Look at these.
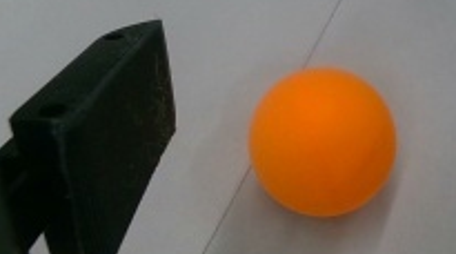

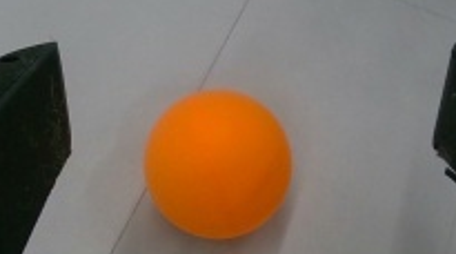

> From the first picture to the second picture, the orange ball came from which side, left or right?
right
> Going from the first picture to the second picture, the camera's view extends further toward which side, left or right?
right
